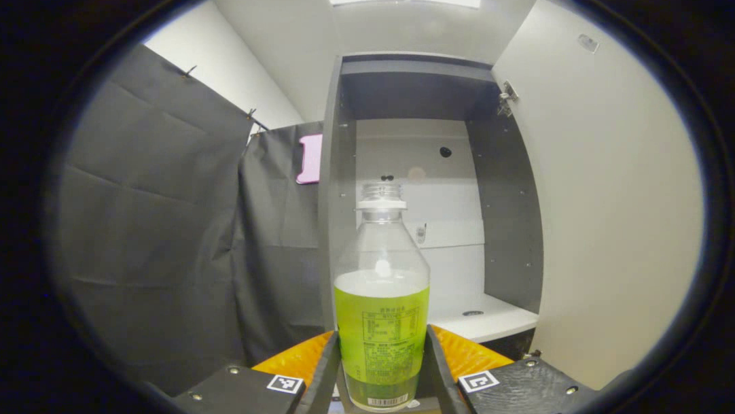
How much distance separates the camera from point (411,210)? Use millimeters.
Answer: ~602 mm.
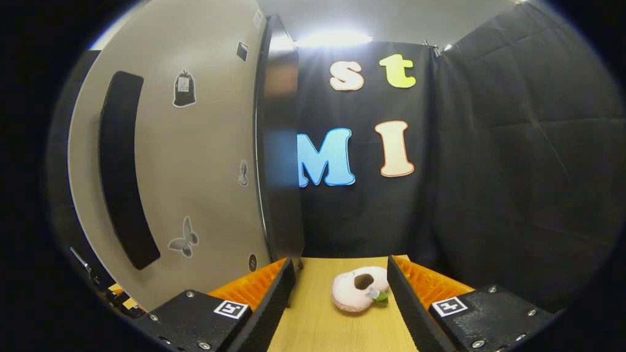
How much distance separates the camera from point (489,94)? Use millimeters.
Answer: ~475 mm.
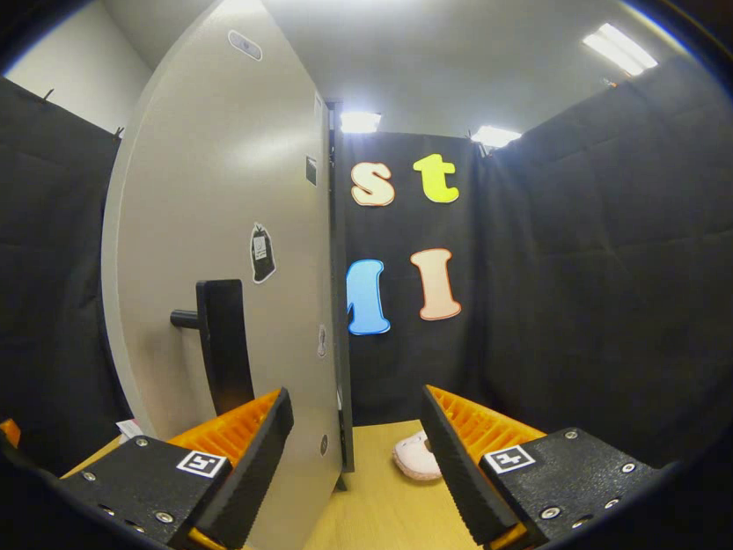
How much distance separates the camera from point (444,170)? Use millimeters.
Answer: ~1180 mm.
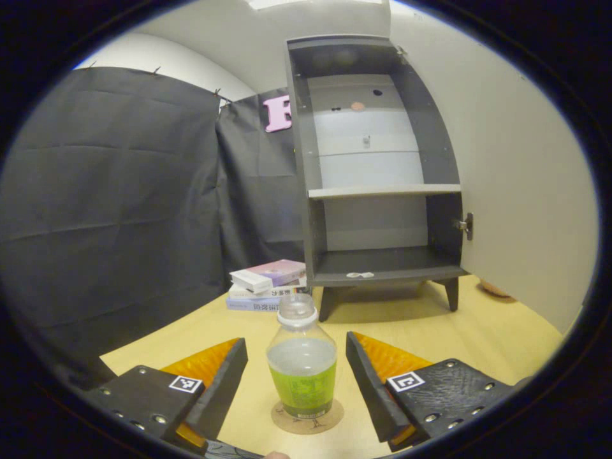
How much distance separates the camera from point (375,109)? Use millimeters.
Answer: ~629 mm.
